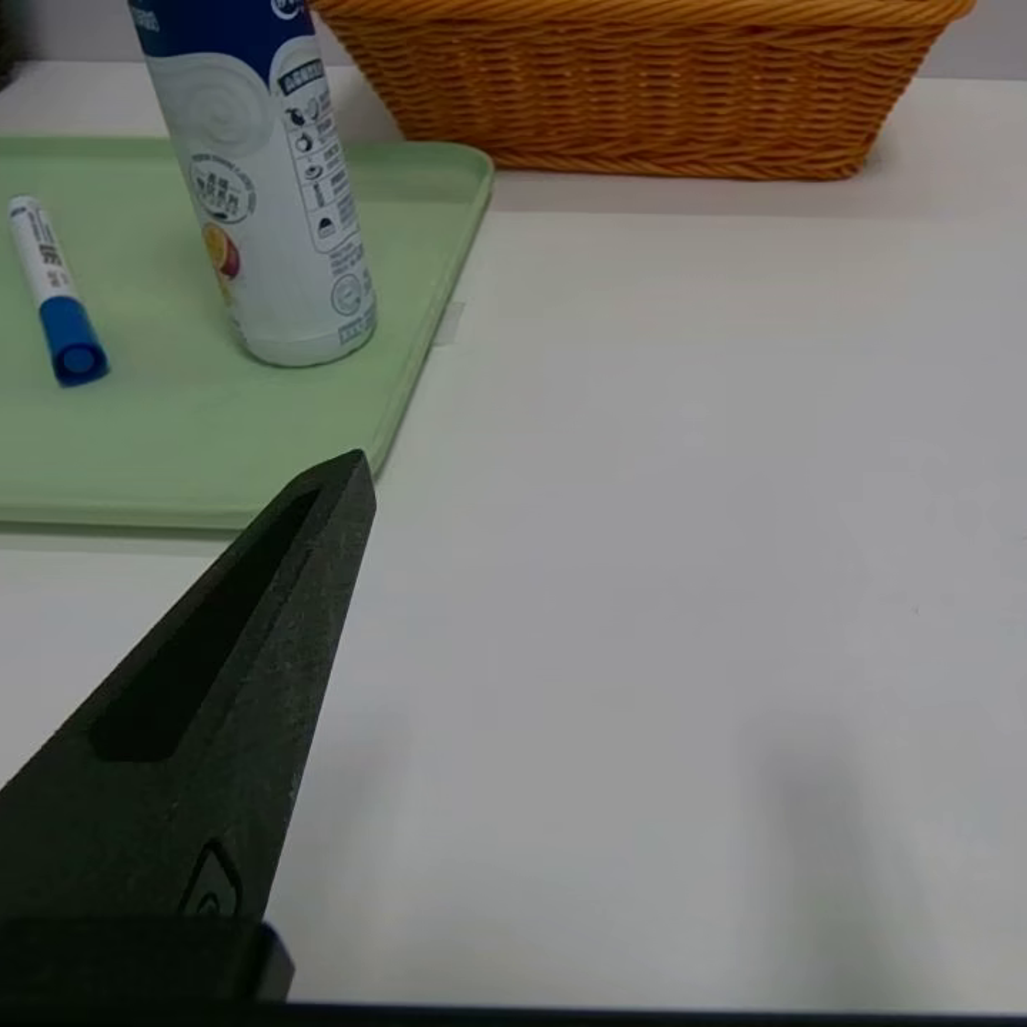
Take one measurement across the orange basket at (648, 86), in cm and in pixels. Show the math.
Actual span ~ 24.1 cm
Edges: (374, 90), (905, 90)
Apparent span = 905 - 374 = 531 px
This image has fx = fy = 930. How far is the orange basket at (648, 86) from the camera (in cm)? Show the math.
Depth = focal length * actual span / apparent span = 930 * 24.1 / 531 = 42.2 cm
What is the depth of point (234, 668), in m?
0.082
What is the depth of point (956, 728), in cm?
21.6
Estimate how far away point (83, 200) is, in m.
0.423
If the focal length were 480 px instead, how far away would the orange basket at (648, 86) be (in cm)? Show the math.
Depth = focal length * actual span / apparent span = 480 * 24.1 / 531 = 21.8 cm
